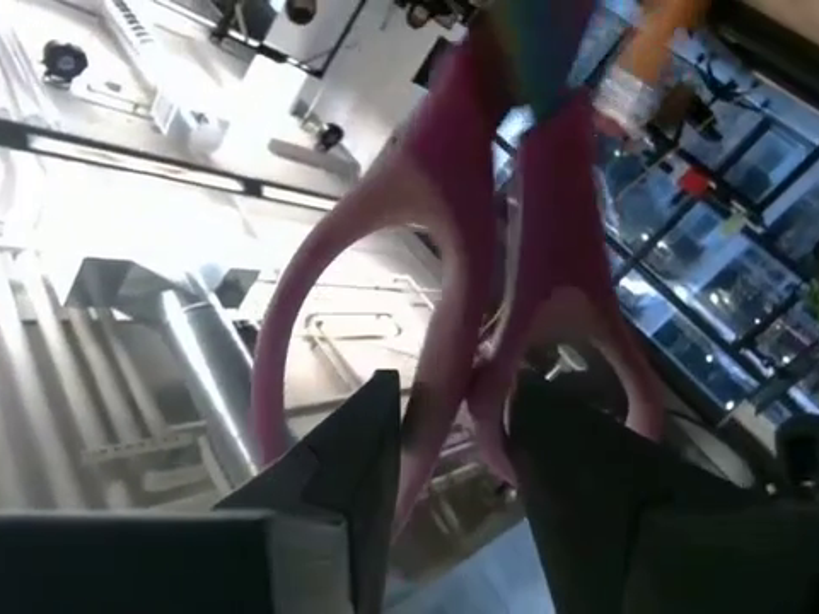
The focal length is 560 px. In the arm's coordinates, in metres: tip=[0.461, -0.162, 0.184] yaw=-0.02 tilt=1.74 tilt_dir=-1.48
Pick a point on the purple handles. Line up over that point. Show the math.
Purple handles: at (476, 401)
Going straight down, the gripper lands at: (472, 395)
Offset right in the image: about 0.001 m
Offset up in the image: about 0.001 m
Image right, in the arm's axes = (cos(yaw), sin(yaw)) = (cos(-0.02), sin(-0.02)) = (1.000, -0.020)
Image up, in the arm's axes = (-sin(yaw), cos(yaw)) = (0.020, 1.000)
Move = offset right * image right + offset up * image up = 0.001 * (1.000, -0.020) + 0.001 * (0.020, 1.000) = (0.001, 0.001) m
New position = tip + move = (0.461, -0.162) + (0.001, 0.001) = (0.462, -0.161) m
Length of the move = sqrt(0.001^2 + 0.001^2) = 0.001 m
Already lined up (within 0.02 m)? 0.001 < 0.02, so yes
